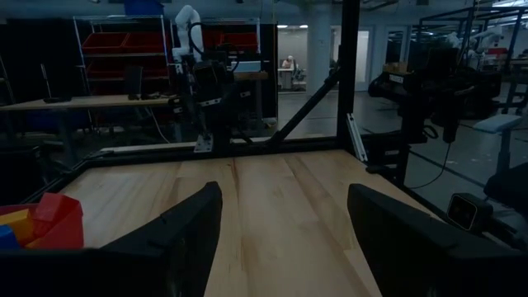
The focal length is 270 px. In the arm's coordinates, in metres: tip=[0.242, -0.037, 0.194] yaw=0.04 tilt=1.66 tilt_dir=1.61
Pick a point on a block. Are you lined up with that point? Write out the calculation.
Block: at (17, 219)
Spot straight below the gripper: below the image
Gap right in the image ≈ -0.347 m
Gap up in the image ≈ 0.218 m
Image right, in the arm's axes = (cos(yaw), sin(yaw)) = (cos(0.04), sin(0.04)) = (0.999, 0.040)
Image up, in the arm's axes = (-sin(yaw), cos(yaw)) = (-0.040, 0.999)
Move = gap right * image right + gap up * image up = -0.347 * (0.999, 0.040) + 0.218 * (-0.040, 0.999) = (-0.355, 0.204) m
New position = tip + move = (0.242, -0.037) + (-0.355, 0.204) = (-0.113, 0.167) m
Distance to move = sqrt((-0.355)^2 + 0.204^2) = 0.409 m
Lined up (within 0.02 m)? 0.409 >= 0.02, so no
